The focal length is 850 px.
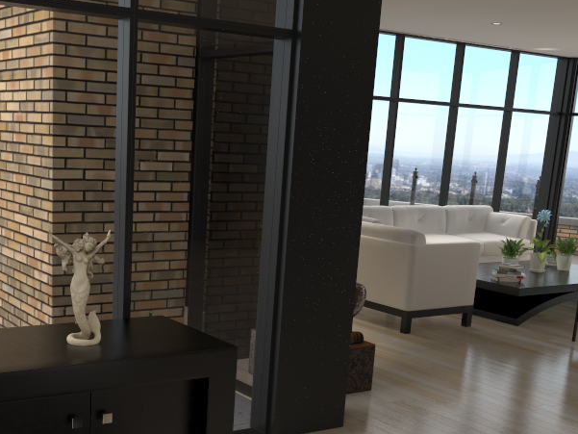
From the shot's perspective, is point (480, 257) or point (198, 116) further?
point (480, 257)

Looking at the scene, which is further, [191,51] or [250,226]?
[250,226]

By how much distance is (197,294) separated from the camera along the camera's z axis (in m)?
4.12

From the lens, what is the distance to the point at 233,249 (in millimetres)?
4215

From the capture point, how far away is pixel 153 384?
3202mm

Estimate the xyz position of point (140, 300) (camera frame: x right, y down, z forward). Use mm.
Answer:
(-692, 386, 3929)

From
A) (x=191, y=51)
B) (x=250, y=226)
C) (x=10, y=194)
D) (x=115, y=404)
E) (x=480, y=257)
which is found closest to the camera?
(x=115, y=404)

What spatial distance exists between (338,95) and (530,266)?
17.0 ft

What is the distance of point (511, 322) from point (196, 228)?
4.61 meters

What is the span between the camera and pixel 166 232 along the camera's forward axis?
397cm

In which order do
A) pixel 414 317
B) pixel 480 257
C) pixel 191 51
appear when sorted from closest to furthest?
1. pixel 191 51
2. pixel 414 317
3. pixel 480 257

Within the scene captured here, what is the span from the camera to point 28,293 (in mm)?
3585

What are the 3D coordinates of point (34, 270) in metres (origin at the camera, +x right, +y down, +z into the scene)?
(-1.10, 0.22, 3.59)

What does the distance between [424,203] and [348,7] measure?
654 centimetres

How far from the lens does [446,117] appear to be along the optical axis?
35.2ft

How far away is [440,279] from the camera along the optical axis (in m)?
7.35

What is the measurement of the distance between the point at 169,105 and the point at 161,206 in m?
0.45

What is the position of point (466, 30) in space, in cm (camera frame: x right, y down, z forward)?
(185, -193, 957)

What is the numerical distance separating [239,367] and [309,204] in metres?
0.90

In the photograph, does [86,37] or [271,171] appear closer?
[86,37]

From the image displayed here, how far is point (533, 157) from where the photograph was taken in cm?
1180

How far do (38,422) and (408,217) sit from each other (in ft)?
24.5

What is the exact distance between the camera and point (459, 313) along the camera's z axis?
24.8 ft
